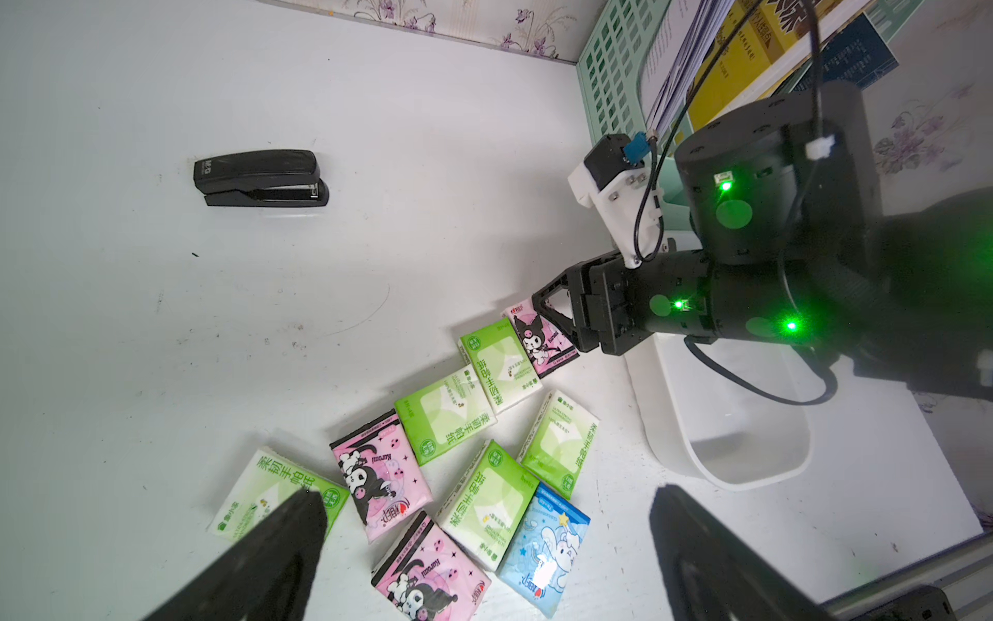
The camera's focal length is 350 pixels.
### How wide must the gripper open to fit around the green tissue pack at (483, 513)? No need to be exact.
0.06m

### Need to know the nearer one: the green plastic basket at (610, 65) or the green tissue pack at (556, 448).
the green tissue pack

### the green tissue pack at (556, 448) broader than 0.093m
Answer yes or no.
no

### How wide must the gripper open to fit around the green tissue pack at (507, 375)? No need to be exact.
0.05m

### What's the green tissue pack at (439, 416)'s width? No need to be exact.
0.05m

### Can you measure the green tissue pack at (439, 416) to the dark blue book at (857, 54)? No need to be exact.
0.68m

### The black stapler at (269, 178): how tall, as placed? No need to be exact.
0.04m

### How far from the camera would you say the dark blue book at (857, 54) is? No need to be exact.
0.46m

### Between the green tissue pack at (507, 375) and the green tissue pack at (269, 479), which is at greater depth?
the green tissue pack at (507, 375)

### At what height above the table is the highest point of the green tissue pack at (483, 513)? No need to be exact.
0.03m

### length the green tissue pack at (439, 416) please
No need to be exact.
0.07m

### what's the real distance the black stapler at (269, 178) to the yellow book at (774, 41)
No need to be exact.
0.55m

